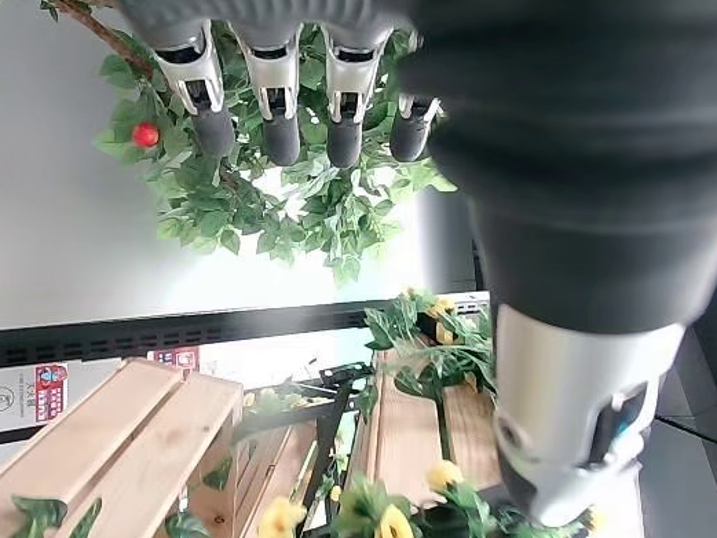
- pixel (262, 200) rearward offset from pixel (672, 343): 927 millimeters
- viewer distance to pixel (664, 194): 51 millimeters
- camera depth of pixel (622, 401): 68 millimeters
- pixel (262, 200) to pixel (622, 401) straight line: 976 millimeters
